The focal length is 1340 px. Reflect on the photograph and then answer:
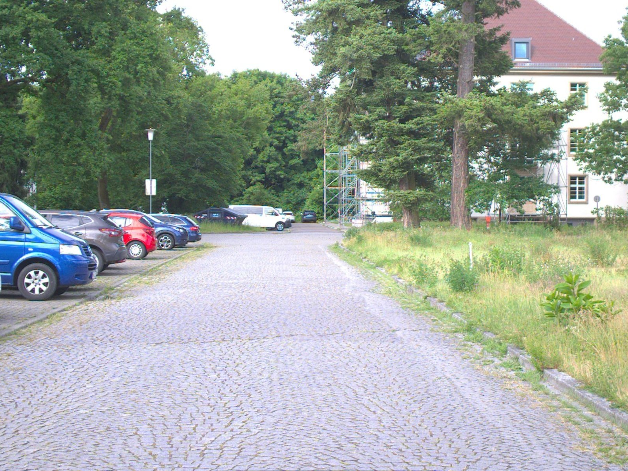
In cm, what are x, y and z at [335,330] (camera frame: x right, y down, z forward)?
(28, 121, 1724)

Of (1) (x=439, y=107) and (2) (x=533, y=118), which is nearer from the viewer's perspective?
(2) (x=533, y=118)

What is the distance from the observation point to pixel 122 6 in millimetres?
74216

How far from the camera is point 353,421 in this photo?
9.74m

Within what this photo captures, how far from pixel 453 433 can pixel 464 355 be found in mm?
5660

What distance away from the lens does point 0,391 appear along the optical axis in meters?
11.6

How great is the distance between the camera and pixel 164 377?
40.2 feet

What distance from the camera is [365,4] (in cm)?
6470

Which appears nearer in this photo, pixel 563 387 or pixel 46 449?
pixel 46 449

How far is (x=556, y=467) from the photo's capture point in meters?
8.16

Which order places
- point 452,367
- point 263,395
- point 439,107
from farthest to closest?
point 439,107 > point 452,367 > point 263,395

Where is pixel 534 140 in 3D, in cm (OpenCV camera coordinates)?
(1042, -448, 6358)

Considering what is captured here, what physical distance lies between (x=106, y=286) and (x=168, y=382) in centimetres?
1655

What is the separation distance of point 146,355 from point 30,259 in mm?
9897

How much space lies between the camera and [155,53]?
73.0 m

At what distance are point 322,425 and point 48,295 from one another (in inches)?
593

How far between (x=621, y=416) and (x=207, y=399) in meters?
3.23

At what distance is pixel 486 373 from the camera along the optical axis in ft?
43.6

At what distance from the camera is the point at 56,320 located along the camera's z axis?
19958 millimetres

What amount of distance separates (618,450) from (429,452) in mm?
1365

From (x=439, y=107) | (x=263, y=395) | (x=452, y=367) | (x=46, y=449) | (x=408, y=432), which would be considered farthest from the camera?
(x=439, y=107)

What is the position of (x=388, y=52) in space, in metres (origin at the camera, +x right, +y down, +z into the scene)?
(3.52, -8.60, 63.54)

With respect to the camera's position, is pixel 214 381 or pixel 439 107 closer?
pixel 214 381
